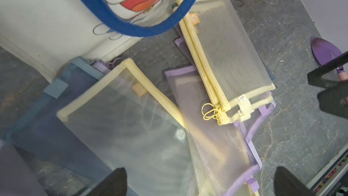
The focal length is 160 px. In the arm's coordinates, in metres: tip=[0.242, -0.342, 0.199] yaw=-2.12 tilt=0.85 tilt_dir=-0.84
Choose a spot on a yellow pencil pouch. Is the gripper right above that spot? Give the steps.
Yellow pencil pouch: at (225, 57)
Where the gripper would land: (161, 157)
Error right in the image: about 0.105 m
Error up in the image: about 0.162 m
Image right, in the arm's axes = (cos(yaw), sin(yaw)) = (cos(-2.12), sin(-2.12)) = (-0.522, -0.853)
Image up, in the arm's axes = (-sin(yaw), cos(yaw)) = (0.853, -0.522)
Move = error right * image right + error up * image up = 0.105 * (-0.522, -0.853) + 0.162 * (0.853, -0.522) = (0.083, -0.174) m
Goal = tip + move = (0.242, -0.342) + (0.083, -0.174) = (0.325, -0.516) m
Length of the move = sqrt(0.083^2 + (-0.174)^2) = 0.193 m
Lined up (within 0.02 m)? 0.193 >= 0.02, so no
